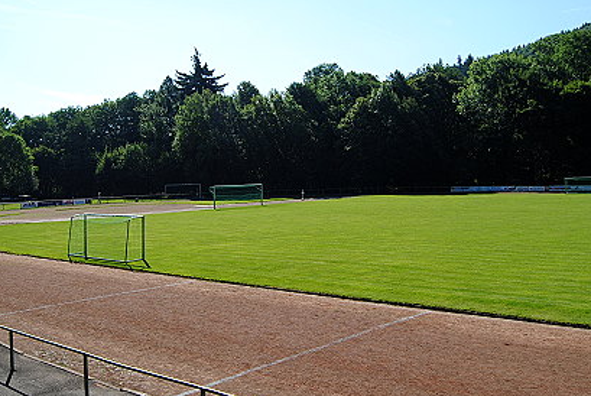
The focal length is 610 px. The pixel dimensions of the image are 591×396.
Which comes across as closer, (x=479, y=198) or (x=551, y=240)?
(x=551, y=240)

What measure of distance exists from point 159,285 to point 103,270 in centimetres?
477

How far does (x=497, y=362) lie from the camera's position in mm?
12228

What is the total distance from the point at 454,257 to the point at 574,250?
16.6 ft

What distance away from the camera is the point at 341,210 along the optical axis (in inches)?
2092

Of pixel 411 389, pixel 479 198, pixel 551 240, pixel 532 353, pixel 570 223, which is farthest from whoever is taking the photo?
pixel 479 198

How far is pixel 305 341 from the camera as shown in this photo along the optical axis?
13741mm

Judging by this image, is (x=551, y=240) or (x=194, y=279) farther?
(x=551, y=240)

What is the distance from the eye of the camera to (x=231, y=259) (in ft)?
84.6

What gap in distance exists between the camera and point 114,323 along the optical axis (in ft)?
50.9

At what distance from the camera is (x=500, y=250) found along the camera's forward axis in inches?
1023

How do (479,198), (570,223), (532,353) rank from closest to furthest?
(532,353)
(570,223)
(479,198)

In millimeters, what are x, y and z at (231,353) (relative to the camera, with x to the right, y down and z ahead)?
(-1362, 3301, 12903)

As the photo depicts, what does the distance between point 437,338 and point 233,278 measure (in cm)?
927

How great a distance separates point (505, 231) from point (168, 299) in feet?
67.9

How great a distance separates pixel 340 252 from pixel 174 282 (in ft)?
27.1

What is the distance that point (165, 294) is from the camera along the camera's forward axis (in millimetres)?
19235

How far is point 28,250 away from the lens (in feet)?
100.0

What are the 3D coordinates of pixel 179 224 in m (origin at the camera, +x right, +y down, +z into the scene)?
(-8.40, 1.94, 43.51)

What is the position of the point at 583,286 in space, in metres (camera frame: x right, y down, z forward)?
(8.31, 2.57, 18.53)

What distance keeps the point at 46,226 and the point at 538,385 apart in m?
41.2

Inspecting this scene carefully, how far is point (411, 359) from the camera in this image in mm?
12429

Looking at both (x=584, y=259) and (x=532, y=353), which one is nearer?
(x=532, y=353)
